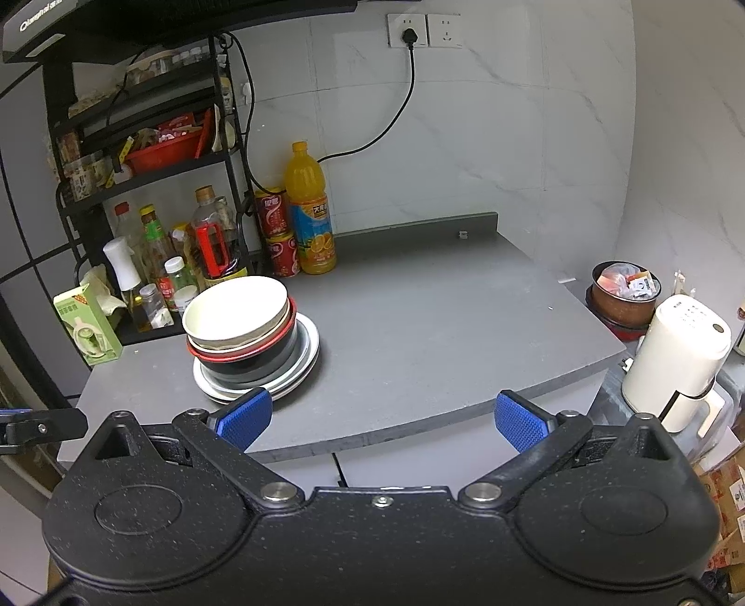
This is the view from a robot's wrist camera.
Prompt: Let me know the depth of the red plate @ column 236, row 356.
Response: about 395 mm

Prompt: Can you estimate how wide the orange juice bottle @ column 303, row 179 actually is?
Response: about 77 mm

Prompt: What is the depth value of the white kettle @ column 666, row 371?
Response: about 534 mm

